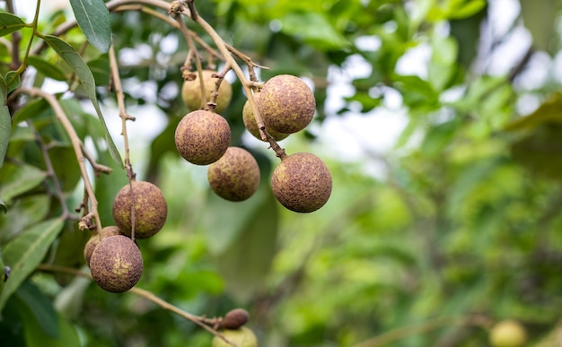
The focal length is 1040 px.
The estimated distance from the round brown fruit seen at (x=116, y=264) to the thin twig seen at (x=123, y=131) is 6.4 cm.
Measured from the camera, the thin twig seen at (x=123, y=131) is 45.0 cm away.
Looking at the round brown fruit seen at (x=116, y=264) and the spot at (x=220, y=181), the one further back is the spot at (x=220, y=181).
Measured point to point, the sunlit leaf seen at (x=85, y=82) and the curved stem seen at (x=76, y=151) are 3.6 cm apart.
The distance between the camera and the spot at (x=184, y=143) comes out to 43.6 cm.
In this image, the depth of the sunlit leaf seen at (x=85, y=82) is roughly 44.3 cm.
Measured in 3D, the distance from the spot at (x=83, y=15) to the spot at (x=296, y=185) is 11.4 cm.
